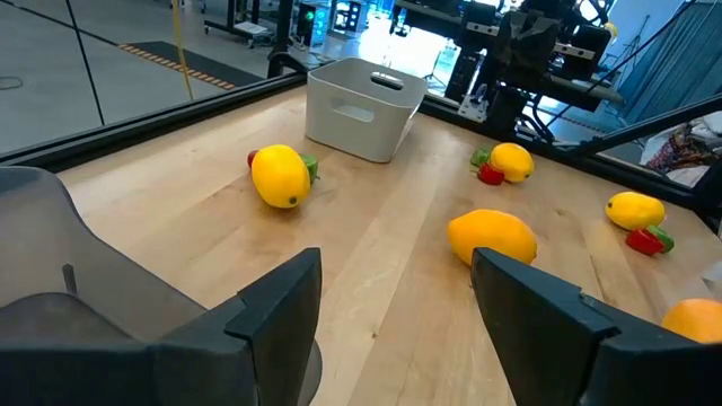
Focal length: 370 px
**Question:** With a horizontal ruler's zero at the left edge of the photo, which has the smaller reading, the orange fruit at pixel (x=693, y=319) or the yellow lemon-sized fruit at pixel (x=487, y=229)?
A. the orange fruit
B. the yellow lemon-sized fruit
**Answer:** B

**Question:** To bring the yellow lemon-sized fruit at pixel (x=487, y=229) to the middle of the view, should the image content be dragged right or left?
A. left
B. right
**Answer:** A

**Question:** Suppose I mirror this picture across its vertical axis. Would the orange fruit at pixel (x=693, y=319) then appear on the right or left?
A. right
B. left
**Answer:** B

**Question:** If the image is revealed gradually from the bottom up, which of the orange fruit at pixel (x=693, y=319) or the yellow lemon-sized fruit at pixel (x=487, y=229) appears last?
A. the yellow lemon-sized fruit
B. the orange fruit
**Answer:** A

